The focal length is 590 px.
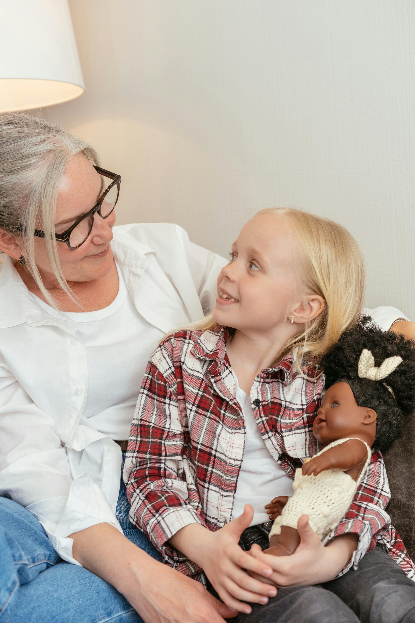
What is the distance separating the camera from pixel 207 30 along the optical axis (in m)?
1.54

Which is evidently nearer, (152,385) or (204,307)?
(152,385)

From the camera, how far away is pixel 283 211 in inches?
42.2

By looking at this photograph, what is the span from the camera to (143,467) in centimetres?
101

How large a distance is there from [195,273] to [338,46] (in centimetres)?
60

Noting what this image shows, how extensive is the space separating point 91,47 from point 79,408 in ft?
4.12

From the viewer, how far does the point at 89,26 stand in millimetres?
1840

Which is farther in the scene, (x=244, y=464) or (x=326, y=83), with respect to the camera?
(x=326, y=83)

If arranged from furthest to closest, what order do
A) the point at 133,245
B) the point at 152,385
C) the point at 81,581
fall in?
the point at 133,245 → the point at 152,385 → the point at 81,581

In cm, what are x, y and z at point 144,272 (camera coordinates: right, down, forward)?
(-13, -8, 125)

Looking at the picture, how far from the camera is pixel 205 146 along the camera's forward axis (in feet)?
5.24

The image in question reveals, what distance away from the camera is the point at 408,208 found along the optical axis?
1273 mm

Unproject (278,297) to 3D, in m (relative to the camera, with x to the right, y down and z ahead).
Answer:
(0.12, -0.02, 1.03)

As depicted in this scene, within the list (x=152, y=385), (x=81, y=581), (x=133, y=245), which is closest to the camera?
(x=81, y=581)

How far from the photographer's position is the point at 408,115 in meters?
1.25

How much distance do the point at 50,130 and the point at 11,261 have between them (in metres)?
0.28

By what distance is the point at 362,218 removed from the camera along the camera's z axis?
134 cm

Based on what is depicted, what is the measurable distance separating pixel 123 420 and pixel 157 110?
95 centimetres

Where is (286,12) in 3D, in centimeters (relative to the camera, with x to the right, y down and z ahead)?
(19, -71, 139)

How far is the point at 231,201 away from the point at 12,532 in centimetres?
98

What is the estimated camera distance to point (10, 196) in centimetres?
105

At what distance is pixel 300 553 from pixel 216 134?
111 cm

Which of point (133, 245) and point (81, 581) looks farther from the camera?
point (133, 245)
